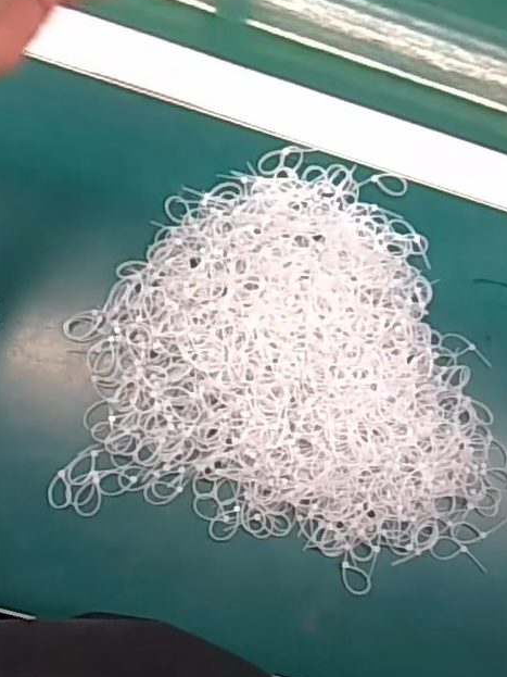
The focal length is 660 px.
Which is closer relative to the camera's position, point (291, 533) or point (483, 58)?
point (291, 533)

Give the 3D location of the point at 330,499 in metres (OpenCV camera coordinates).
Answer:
(0.049, 0.101, 0.404)

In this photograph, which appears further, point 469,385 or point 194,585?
point 469,385

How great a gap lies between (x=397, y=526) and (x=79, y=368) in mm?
227

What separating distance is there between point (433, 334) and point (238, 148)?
7.19 inches

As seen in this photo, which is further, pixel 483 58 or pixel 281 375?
pixel 483 58

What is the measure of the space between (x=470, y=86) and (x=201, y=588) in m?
0.402

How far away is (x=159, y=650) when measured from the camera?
35.2 centimetres

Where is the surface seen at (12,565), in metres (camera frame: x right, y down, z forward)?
(-0.146, 0.139, 0.397)

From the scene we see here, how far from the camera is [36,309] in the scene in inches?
17.47

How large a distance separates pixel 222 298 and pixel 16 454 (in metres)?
0.161

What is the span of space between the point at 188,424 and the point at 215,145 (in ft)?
0.631

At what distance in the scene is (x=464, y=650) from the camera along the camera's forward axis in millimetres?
398

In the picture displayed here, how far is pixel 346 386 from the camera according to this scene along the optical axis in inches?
16.16

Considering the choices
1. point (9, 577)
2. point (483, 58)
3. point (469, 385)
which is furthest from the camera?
point (483, 58)

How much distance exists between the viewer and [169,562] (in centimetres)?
40.0

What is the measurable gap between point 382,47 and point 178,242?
21.7 cm

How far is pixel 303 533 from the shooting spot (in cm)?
40.7

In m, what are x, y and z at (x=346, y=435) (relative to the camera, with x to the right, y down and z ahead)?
(0.058, 0.060, 0.403)

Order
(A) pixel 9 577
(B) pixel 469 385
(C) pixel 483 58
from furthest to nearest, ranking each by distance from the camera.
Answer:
(C) pixel 483 58 → (B) pixel 469 385 → (A) pixel 9 577

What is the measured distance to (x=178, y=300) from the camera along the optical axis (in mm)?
429

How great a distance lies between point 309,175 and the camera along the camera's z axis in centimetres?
46.8

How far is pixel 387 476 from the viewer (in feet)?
1.323
